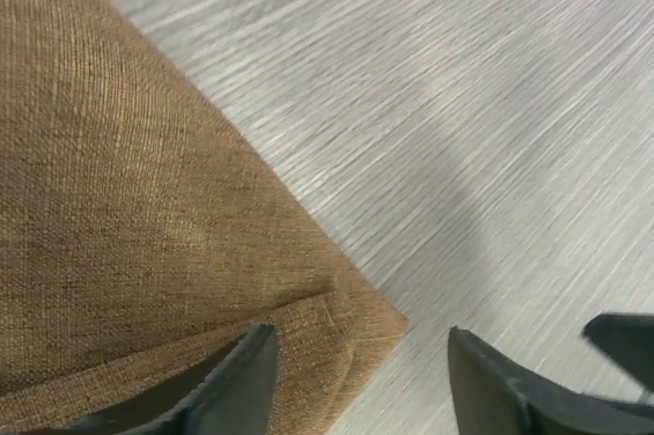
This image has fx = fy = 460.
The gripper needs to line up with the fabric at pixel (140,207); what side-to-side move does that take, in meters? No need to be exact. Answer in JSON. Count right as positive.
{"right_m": -0.06}
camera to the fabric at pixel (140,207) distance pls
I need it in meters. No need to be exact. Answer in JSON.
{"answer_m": 0.12}
